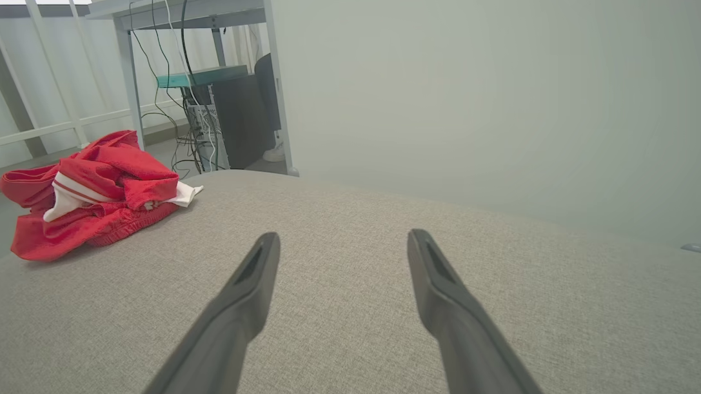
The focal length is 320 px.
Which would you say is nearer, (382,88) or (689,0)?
(689,0)

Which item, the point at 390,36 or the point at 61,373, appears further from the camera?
the point at 390,36

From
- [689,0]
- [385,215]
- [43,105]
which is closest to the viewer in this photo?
[385,215]

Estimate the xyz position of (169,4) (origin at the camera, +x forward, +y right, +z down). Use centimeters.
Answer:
(108.1, -61.8, -65.8)

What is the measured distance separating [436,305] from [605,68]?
2.222ft

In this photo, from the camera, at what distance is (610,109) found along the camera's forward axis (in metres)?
0.574

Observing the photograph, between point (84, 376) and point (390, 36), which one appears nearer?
point (84, 376)

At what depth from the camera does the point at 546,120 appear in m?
0.631

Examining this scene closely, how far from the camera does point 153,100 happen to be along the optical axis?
8.276 ft

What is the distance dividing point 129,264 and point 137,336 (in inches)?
4.72

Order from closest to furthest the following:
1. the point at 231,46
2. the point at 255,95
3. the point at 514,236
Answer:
the point at 514,236
the point at 255,95
the point at 231,46

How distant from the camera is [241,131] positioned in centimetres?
175.2

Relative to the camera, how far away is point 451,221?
40.6 cm

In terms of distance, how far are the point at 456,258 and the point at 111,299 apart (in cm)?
35.1

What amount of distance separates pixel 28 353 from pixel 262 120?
1781mm

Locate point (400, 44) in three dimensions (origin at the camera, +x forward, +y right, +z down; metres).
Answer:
(0.714, 0.109, -0.333)

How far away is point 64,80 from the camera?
203.7 cm

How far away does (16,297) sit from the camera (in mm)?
322

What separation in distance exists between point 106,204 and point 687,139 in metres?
0.893

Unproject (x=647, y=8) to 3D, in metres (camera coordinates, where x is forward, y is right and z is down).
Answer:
(0.502, 0.463, -0.295)

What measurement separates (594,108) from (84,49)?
111.99 inches

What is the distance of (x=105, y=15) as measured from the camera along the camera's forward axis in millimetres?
1323

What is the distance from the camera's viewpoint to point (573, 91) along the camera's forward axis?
591 mm
